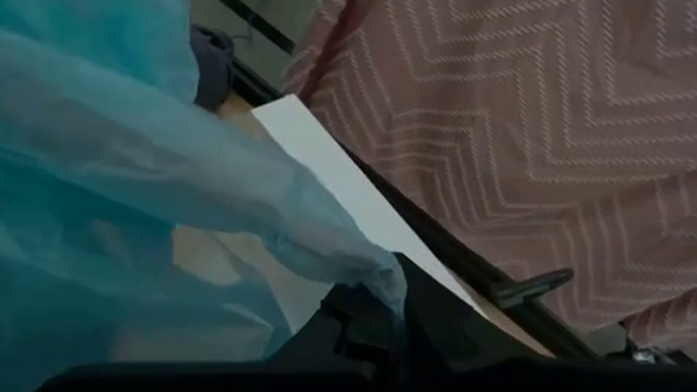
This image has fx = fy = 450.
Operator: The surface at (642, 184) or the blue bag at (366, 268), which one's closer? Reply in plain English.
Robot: Looks like the blue bag at (366, 268).
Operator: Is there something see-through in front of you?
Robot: Yes, there is a thin, partly see-through sheet of plastic in view.
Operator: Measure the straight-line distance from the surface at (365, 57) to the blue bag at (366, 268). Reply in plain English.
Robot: approx 38.6 in
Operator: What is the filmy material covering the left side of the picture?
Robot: A blue plastic bag
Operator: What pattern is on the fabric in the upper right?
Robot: It has a zigzag pattern made of pale stitched lines.
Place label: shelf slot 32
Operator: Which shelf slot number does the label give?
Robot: The label gives shelf slot 32.
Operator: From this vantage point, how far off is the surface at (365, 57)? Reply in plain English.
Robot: 40.0 in.
